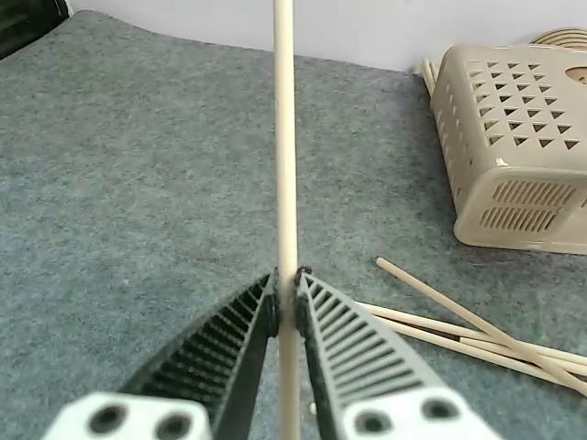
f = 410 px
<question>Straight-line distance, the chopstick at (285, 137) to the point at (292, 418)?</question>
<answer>95 mm</answer>
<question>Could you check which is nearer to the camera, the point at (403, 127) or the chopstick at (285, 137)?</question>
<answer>the chopstick at (285, 137)</answer>
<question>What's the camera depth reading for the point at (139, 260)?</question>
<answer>289 mm</answer>
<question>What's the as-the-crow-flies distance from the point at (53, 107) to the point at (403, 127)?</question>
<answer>343 mm</answer>
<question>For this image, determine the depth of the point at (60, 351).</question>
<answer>244 mm</answer>
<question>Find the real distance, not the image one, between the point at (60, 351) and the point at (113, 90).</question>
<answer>289 mm</answer>
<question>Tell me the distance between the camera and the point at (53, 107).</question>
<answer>413 mm</answer>
